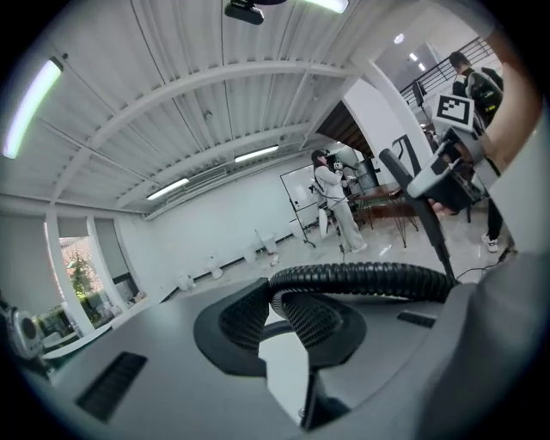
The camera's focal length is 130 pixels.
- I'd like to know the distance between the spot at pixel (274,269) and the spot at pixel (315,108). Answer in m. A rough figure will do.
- Approx. 3.8 m
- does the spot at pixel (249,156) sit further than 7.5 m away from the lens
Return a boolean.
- False
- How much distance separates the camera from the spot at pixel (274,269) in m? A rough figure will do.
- Approx. 2.5 m
